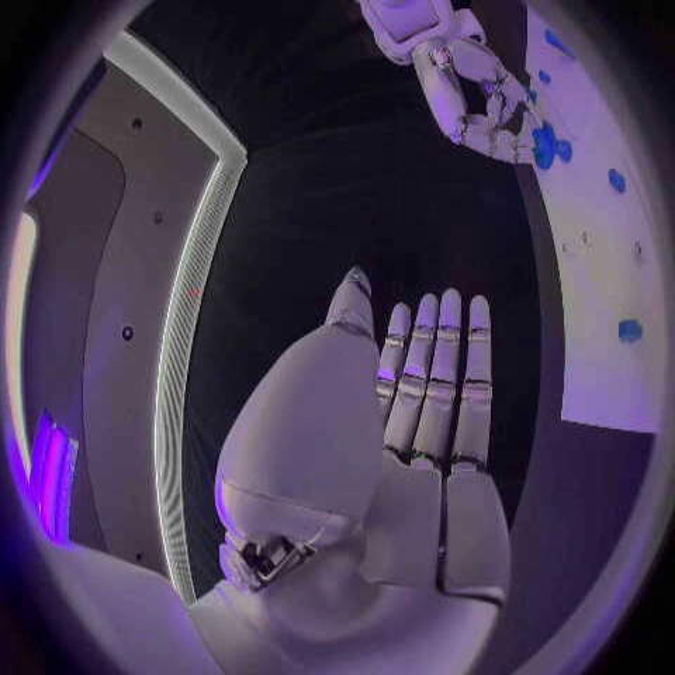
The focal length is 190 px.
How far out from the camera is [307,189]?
0.838m

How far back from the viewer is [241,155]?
1.068m

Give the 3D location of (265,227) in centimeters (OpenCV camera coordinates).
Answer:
(-38.2, -45.7, 89.1)

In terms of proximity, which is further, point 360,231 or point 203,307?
point 203,307

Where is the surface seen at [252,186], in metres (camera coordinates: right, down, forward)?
(-0.560, -0.783, 1.023)

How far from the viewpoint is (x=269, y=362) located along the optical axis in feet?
2.434

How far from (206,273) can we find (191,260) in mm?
122

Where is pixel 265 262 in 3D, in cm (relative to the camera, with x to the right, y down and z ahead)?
(-34.9, -28.3, 84.3)

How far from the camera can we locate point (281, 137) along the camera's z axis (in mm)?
1016

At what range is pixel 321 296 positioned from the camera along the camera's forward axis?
706mm

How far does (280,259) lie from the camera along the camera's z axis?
810mm

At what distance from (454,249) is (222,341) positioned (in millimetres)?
1055

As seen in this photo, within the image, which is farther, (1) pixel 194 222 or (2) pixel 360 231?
(1) pixel 194 222

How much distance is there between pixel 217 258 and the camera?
1.010 metres

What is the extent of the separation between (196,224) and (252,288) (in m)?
0.663

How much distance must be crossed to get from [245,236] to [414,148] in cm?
94.0

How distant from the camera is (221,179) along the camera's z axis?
100.5cm

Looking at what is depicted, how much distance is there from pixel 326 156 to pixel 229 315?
0.836m

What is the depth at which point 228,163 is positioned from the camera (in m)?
1.032

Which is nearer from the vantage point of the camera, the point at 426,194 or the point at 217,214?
the point at 426,194

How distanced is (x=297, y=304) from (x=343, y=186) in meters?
0.482
